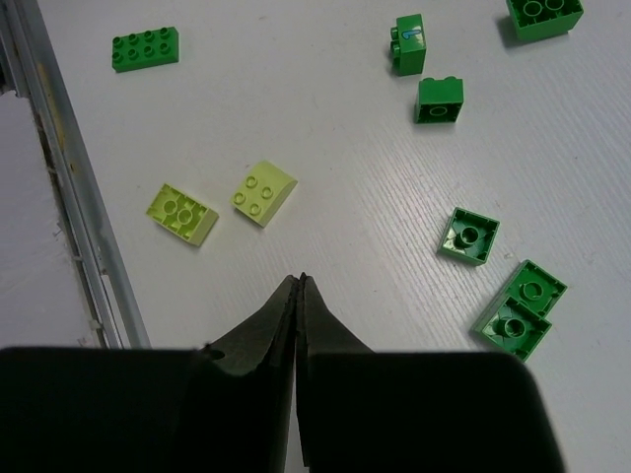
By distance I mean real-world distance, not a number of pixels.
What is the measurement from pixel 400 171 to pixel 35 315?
33.5 centimetres

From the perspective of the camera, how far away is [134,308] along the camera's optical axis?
33.0cm

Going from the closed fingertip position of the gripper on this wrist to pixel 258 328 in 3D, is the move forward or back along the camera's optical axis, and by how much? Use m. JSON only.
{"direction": "back", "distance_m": 0.056}

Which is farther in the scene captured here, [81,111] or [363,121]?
[81,111]

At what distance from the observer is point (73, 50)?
0.386 metres

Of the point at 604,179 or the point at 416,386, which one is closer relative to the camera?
the point at 416,386

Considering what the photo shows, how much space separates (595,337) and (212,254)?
0.958 feet

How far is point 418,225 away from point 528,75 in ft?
0.497

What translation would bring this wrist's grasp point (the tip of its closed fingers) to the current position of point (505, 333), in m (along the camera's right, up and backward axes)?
(0.130, -0.043, -0.101)

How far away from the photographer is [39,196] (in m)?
0.355

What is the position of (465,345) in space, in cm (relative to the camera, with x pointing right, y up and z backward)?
(10.9, -7.5, -27.9)

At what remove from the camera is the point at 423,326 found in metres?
0.286

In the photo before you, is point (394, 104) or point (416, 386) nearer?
point (416, 386)

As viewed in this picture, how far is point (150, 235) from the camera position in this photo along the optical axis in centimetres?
33.5

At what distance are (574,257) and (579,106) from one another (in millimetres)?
119

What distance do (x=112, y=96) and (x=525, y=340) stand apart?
408 mm

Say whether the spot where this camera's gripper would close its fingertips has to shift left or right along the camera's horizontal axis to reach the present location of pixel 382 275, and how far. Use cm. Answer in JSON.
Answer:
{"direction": "right", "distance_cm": 5.7}

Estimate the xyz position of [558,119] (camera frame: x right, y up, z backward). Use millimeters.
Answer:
(188, 95, -296)

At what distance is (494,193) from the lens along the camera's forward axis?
29.4 cm

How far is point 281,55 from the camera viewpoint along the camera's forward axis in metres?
0.345

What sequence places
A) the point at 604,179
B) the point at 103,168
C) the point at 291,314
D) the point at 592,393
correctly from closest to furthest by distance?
the point at 291,314
the point at 592,393
the point at 604,179
the point at 103,168

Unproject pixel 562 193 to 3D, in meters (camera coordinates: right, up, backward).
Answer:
(0.185, 0.037, -0.286)

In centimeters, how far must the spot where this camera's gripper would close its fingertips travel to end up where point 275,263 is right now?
16.5

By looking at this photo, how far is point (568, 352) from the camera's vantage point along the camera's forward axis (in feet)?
0.875

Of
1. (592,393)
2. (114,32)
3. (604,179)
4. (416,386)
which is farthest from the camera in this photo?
(114,32)

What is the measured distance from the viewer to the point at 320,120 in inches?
12.90

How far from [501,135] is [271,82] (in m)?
0.198
